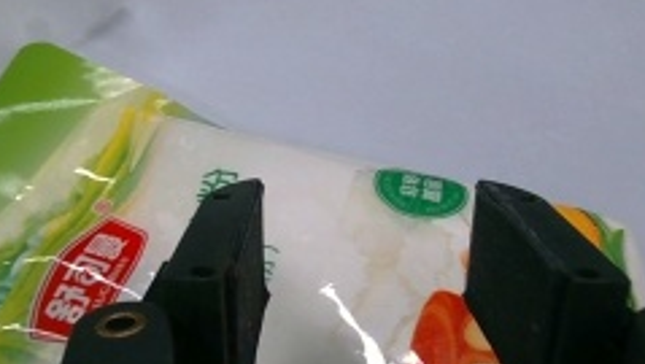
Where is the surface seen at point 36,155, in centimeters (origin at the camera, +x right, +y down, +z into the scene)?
(-8.8, -0.8, 17.9)

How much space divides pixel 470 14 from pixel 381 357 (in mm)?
223

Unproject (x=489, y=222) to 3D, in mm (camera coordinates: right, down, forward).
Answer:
(27, 7, 95)

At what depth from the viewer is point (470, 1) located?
12.16 inches

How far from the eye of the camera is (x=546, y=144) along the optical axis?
0.238 m

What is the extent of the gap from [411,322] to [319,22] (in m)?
0.189

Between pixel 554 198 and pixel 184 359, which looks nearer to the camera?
pixel 184 359

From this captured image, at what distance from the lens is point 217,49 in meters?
0.261

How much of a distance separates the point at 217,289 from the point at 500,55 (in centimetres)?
24.0

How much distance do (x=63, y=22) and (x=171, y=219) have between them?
4.97 inches

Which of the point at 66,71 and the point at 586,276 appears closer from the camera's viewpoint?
the point at 586,276

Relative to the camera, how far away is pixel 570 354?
74mm

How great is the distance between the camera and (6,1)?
20.8cm

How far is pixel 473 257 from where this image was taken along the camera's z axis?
102 mm

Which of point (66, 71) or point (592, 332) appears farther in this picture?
point (66, 71)

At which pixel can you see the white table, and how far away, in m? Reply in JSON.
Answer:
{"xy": [559, 60], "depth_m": 0.279}

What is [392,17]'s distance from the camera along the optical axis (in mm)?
292

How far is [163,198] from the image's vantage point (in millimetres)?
166
